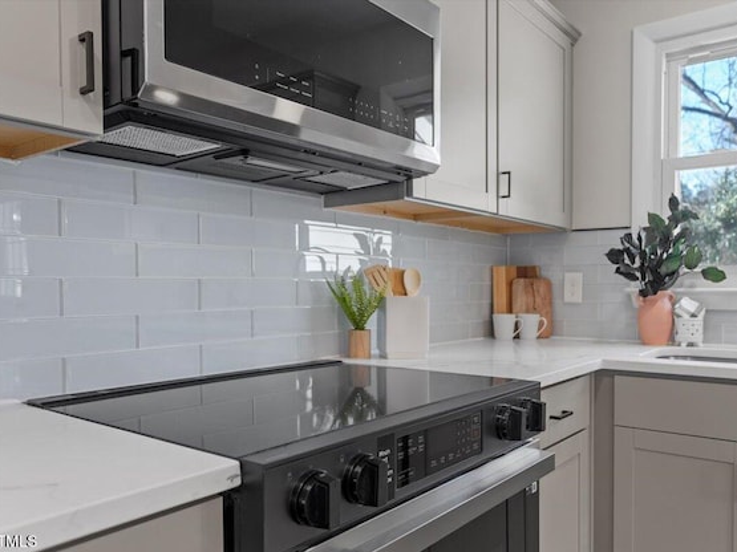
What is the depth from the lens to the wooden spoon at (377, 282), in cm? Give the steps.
Opposite edges: (385, 265), (385, 295)
Actual size across the view ~ 9.0 cm
Size in pixels = 295 - 265 = 30 px
Focal length ~ 610 px
Depth = focal length * actual size / size in pixels = 610 * 9.0 / 30 = 183.0 cm
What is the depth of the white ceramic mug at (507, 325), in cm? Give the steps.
Opposite edges: (492, 326), (519, 326)
Actual size across the view ~ 10.8 cm
Size in pixels = 519 - 492 = 27 px
Depth = focal length * actual size / size in pixels = 610 * 10.8 / 27 = 244.0 cm
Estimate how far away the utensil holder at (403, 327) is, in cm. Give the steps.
Opposite edges: (403, 296), (403, 358)
Actual size across the view ~ 18.1 cm
Size in pixels = 358 - 296 = 62 px
Depth = focal length * actual size / size in pixels = 610 * 18.1 / 62 = 178.1 cm
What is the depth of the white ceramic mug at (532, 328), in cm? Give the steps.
Opposite edges: (517, 324), (548, 324)
Actual size across the view ~ 12.8 cm
Size in pixels = 548 - 517 = 31 px
Depth = focal length * actual size / size in pixels = 610 * 12.8 / 31 = 251.9 cm
